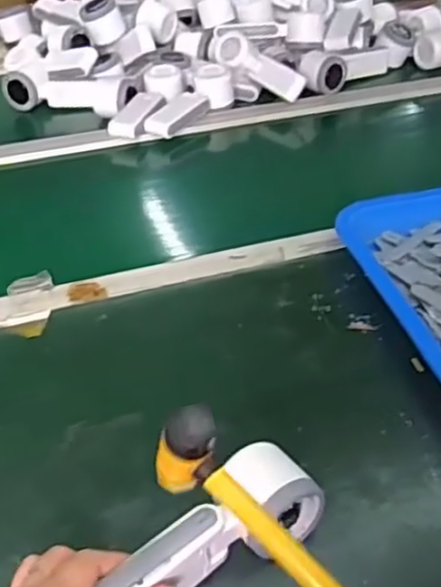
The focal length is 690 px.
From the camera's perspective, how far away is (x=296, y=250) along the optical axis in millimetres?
732

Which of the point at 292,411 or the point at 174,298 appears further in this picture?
the point at 174,298

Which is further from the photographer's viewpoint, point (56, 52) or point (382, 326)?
point (56, 52)

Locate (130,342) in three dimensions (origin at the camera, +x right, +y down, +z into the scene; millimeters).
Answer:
(-81, 44, 621)

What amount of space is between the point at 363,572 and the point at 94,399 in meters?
0.252

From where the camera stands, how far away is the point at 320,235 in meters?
0.737

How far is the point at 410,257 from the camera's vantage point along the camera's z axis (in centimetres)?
68.5

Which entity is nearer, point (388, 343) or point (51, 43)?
point (388, 343)

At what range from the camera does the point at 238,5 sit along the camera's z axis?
115.7 cm

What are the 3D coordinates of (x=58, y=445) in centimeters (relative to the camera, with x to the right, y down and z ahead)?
(-12.7, 12.0, 54.0)

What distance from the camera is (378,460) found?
20.30 inches

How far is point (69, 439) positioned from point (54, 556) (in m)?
0.153

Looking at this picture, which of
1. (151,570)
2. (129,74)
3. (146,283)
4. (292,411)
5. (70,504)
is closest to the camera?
(151,570)

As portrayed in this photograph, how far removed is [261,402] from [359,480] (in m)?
0.101

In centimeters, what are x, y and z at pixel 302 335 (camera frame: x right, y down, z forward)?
(7.4, 3.8, 62.8)

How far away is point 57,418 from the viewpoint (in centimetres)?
55.9

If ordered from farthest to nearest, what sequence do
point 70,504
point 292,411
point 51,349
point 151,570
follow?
1. point 51,349
2. point 292,411
3. point 70,504
4. point 151,570

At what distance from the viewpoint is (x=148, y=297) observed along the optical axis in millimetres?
680

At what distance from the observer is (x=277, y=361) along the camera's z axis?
0.595m

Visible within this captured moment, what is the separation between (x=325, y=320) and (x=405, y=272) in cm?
9.1

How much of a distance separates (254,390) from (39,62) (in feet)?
2.399

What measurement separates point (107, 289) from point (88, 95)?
464mm

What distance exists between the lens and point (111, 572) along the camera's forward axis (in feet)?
1.305
